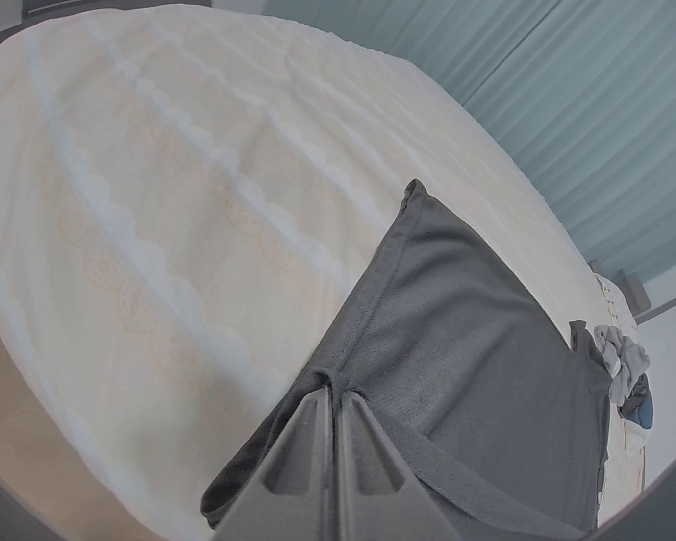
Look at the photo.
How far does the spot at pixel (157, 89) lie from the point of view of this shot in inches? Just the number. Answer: 6.0
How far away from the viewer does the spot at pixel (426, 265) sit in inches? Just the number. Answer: 7.7
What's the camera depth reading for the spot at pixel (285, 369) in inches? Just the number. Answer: 4.6
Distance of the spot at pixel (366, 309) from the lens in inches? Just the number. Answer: 5.7
